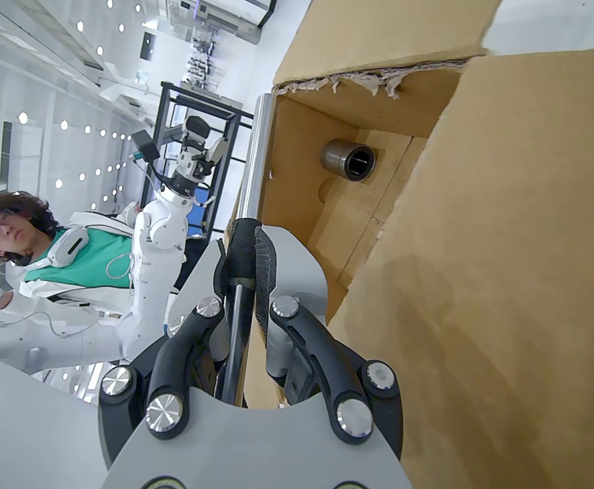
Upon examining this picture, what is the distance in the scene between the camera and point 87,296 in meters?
0.822

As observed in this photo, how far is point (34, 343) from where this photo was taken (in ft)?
1.509

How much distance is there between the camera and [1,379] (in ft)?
1.005

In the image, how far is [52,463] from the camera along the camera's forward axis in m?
0.274

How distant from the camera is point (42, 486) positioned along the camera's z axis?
0.827ft

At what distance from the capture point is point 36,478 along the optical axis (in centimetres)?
25.4

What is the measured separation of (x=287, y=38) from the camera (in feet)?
9.342

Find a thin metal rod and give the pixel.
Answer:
[256, 149]
